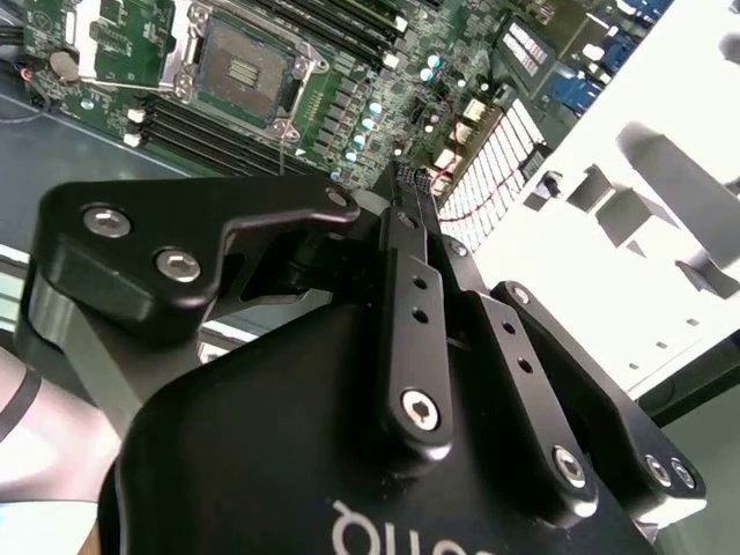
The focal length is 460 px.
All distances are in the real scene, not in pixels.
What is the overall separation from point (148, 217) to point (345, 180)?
29.5 cm

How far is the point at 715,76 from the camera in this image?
12.36 inches

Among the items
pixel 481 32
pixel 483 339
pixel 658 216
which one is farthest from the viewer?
pixel 658 216

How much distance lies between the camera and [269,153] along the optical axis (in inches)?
13.90

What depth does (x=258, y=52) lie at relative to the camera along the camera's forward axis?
0.305 m

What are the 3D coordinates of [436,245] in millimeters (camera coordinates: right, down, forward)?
(20, -9, 132)

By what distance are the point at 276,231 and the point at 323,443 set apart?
1.98 inches

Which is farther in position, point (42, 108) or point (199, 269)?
point (42, 108)

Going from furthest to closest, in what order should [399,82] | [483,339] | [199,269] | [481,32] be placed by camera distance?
[399,82]
[481,32]
[483,339]
[199,269]

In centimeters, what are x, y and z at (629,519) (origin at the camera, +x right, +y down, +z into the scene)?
(4.8, 4.4, 8.2)

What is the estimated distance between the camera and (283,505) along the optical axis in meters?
0.056

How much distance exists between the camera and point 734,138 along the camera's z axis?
339mm

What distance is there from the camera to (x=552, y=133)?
22.0 cm

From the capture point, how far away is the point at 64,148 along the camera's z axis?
32.0 centimetres

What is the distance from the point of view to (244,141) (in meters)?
0.348

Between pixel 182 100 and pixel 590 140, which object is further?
pixel 182 100

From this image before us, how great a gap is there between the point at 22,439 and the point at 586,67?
485 mm

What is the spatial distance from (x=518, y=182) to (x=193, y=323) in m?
0.183

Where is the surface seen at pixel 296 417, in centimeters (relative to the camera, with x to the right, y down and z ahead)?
(-1.0, 2.1, 6.7)

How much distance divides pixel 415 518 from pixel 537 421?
29mm

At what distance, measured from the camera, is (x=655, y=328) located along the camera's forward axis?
18.65 inches

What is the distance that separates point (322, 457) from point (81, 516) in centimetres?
45.8

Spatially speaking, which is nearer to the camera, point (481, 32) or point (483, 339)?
point (483, 339)
